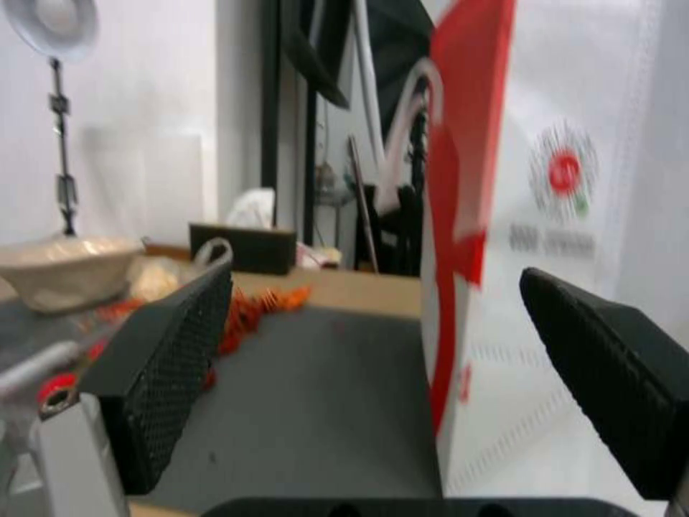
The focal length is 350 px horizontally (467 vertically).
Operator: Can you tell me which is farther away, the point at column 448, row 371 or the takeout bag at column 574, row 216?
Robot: point at column 448, row 371
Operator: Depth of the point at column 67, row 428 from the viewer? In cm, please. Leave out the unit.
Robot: 6.5
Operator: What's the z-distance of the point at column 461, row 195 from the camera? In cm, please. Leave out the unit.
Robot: 25.1
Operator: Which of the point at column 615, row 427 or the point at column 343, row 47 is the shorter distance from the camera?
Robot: point at column 615, row 427
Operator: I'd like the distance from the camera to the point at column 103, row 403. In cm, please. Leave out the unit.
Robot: 6.9
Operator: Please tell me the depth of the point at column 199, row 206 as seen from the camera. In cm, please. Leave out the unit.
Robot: 86.9
